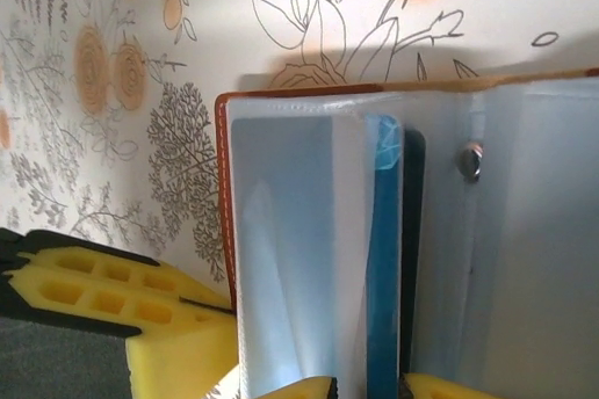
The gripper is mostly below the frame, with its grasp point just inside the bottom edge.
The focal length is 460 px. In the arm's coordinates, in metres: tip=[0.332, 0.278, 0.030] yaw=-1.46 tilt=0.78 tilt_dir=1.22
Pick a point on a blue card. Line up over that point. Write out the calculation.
Blue card: pixel (384, 270)
Going straight down, the gripper lands at: (386, 386)
Error right in the image ≈ 0.001 m
Error up in the image ≈ 0.026 m
Image right, in the arm's axes = (cos(yaw), sin(yaw)) = (cos(-1.46), sin(-1.46)) = (0.111, -0.994)
Image up, in the arm's axes = (-sin(yaw), cos(yaw)) = (0.994, 0.111)
Move = error right * image right + error up * image up = 0.001 * (0.111, -0.994) + 0.026 * (0.994, 0.111) = (0.026, 0.002) m
New position = tip + move = (0.332, 0.278) + (0.026, 0.002) = (0.358, 0.280) m
Distance to move = sqrt(0.026^2 + 0.002^2) = 0.026 m
Lined up before the move (within 0.02 m)? 0.026 >= 0.02, so no
